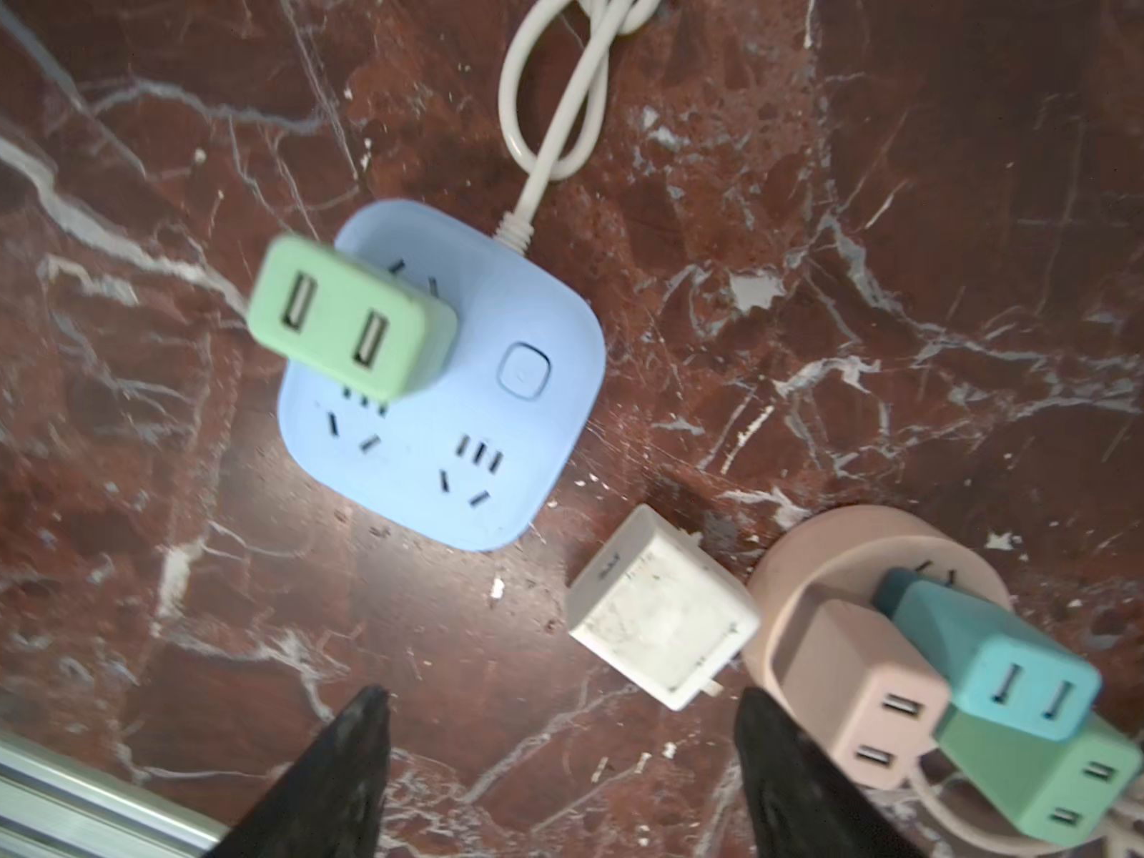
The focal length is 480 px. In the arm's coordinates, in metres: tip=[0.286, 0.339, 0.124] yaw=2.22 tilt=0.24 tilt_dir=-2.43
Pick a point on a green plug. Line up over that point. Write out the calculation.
Green plug: pixel (1053, 784)
Where the gripper would land: (554, 492)
Error right in the picture ≈ 0.159 m
Error up in the picture ≈ -0.065 m
Picture right, in the arm's axes = (cos(yaw), sin(yaw)) = (cos(2.22), sin(2.22)) = (-0.605, 0.797)
Picture up, in the arm's axes = (-sin(yaw), cos(yaw)) = (-0.797, -0.605)
Move = error right × picture right + error up × picture up = 0.159 × (-0.605, 0.797) + (-0.065) × (-0.797, -0.605) = (-0.044, 0.166) m
New position = tip + move = (0.286, 0.339) + (-0.044, 0.166) = (0.242, 0.505) m
Distance to move = √((-0.044)² + 0.166²) = 0.172 m
Lined up to begin with (within 0.02 m)? 0.172 ≥ 0.02, so no
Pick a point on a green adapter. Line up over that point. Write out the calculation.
Green adapter: pixel (338, 314)
Where the gripper would land: (554, 492)
Error right in the picture ≈ -0.050 m
Error up in the picture ≈ 0.071 m
Picture right, in the arm's axes = (cos(yaw), sin(yaw)) = (cos(2.22), sin(2.22)) = (-0.605, 0.797)
Picture up, in the arm's axes = (-sin(yaw), cos(yaw)) = (-0.797, -0.605)
Move = error right × picture right + error up × picture up = -0.050 × (-0.605, 0.797) + 0.071 × (-0.797, -0.605) = (-0.026, -0.083) m
New position = tip + move = (0.286, 0.339) + (-0.026, -0.083) = (0.260, 0.256) m
Distance to move = √((-0.026)² + (-0.083)²) = 0.087 m
Lined up to begin with (within 0.02 m)? 0.087 ≥ 0.02, so no
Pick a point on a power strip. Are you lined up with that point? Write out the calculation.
Power strip: pixel (452, 460)
Where the gripper would land: (554, 492)
Error right in the picture ≈ -0.035 m
Error up in the picture ≈ 0.023 m
Picture right, in the arm's axes = (cos(yaw), sin(yaw)) = (cos(2.22), sin(2.22)) = (-0.605, 0.797)
Picture up, in the arm's axes = (-sin(yaw), cos(yaw)) = (-0.797, -0.605)
Move = error right × picture right + error up × picture up = -0.035 × (-0.605, 0.797) + 0.023 × (-0.797, -0.605) = (0.003, -0.042) m
New position = tip + move = (0.286, 0.339) + (0.003, -0.042) = (0.289, 0.297) m
Distance to move = √(0.003² + (-0.042)²) = 0.042 m
Lined up (within 0.02 m)? 0.042 ≥ 0.02, so no
